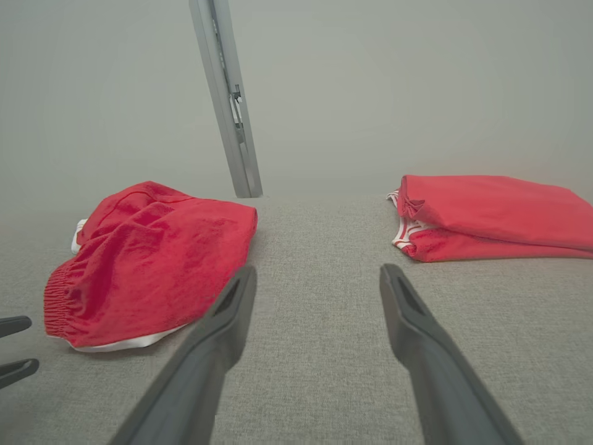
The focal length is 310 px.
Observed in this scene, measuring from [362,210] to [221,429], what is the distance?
297mm

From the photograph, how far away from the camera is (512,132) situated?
0.631 metres

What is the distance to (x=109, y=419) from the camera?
0.177 m

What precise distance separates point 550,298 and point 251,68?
0.667 meters

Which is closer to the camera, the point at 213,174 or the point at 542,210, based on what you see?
the point at 542,210

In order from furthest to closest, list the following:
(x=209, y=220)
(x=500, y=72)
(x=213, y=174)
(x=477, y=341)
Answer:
1. (x=213, y=174)
2. (x=500, y=72)
3. (x=209, y=220)
4. (x=477, y=341)

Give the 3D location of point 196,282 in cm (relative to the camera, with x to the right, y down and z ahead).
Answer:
(-7.8, 4.7, 24.1)

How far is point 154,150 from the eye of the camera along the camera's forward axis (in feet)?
2.594

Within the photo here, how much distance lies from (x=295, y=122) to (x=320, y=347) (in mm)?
599

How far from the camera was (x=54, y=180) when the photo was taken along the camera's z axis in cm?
88.5

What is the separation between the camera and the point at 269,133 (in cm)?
73.6

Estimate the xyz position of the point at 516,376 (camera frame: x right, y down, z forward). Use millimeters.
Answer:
(135, 94, 170)

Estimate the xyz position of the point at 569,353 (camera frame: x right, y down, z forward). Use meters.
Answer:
(0.179, 0.085, 0.179)

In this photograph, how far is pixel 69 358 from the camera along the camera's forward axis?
220mm

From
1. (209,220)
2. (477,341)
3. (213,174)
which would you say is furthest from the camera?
(213,174)

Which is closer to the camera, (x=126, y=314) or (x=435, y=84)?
(x=126, y=314)

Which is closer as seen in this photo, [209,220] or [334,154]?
[209,220]

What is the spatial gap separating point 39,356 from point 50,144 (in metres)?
0.812

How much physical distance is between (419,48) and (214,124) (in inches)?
18.21

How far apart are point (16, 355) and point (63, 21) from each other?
2.458ft

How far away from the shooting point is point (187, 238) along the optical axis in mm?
260

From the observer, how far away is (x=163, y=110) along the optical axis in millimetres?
738

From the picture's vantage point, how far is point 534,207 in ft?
0.983
